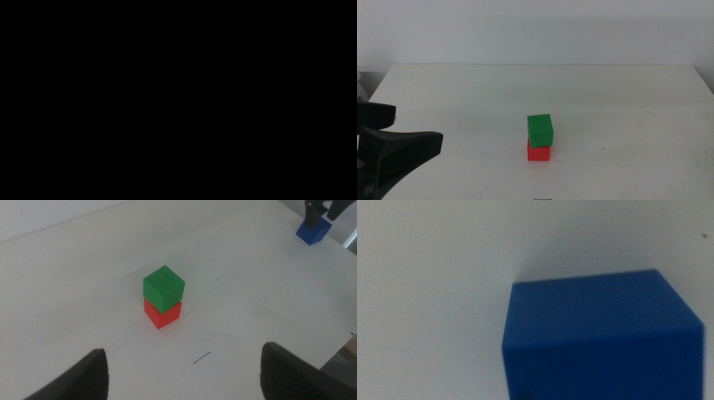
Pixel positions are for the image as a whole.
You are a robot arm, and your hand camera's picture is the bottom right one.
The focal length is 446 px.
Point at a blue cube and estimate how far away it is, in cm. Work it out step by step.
Position in the image: (599, 377)
Endpoints: (509, 395), (702, 377)
Span in the image = √((702 − 509)² + (395 − 377)²) = 194 px
True span ≈ 5.0 cm
Depth = focal length × true span ÷ span in the image = 446 × 5.0 ÷ 194 = 11.5 cm
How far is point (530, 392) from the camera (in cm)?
11.1
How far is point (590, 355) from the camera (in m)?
0.11
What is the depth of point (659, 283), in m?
0.15
